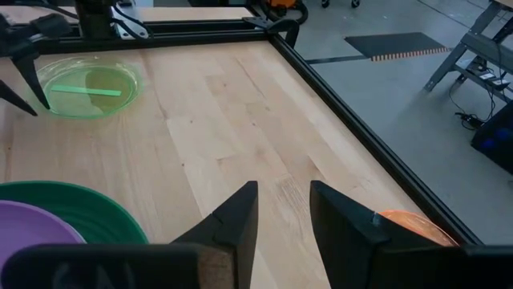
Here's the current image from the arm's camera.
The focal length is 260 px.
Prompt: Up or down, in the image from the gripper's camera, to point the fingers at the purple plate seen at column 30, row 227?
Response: Down in the wrist-cam view.

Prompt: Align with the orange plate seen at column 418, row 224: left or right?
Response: For the orange plate seen at column 418, row 224, it's right.

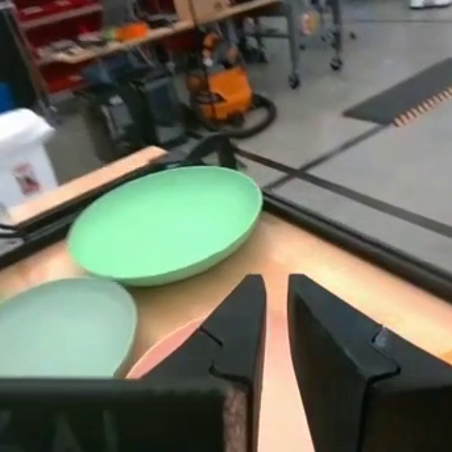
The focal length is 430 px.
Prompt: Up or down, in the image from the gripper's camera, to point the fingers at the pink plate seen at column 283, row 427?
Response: Down in the wrist-cam view.

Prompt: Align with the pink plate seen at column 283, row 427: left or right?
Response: For the pink plate seen at column 283, row 427, it's right.

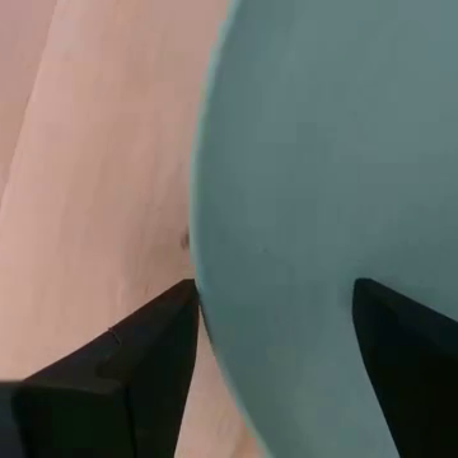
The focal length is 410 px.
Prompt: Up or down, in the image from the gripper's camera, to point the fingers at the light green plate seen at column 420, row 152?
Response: Up in the wrist-cam view.

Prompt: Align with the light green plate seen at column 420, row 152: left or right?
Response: For the light green plate seen at column 420, row 152, it's right.

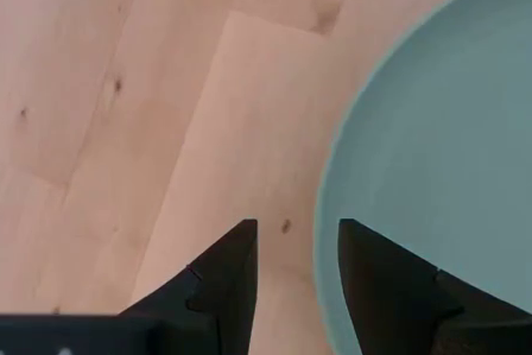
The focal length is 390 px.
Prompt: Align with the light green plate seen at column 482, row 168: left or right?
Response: For the light green plate seen at column 482, row 168, it's right.

